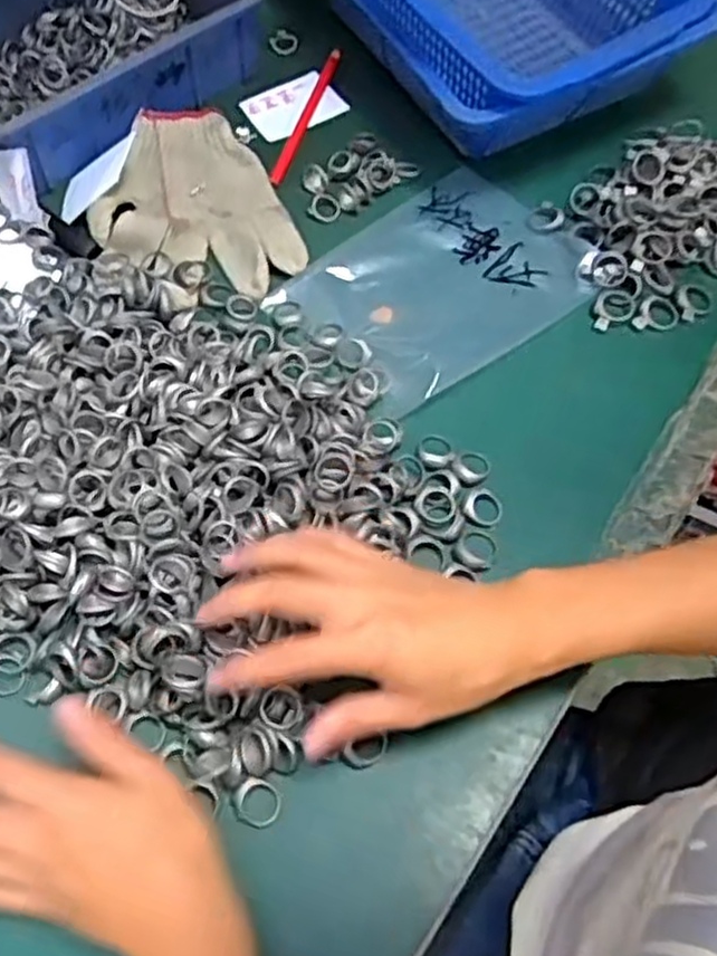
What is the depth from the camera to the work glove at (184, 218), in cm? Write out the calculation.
Opposite edges: (88, 229), (298, 229)
Actual size across the view ≈ 15.2 cm
Size in pixels = 298 − 88 = 210 px
Focal length ≈ 850 px
Distance = focal length × actual size ÷ size in pixels = 850 × 15.2 ÷ 210 = 61.5 cm
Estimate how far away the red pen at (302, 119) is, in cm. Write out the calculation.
Opposite edges: (339, 50), (272, 186)
Actual size across the view ≈ 12.0 cm
Size in pixels = √((339 − 272)² + (186 − 50)²) = 152 px
Distance = focal length × actual size ÷ size in pixels = 850 × 12.0 ÷ 152 = 67.1 cm
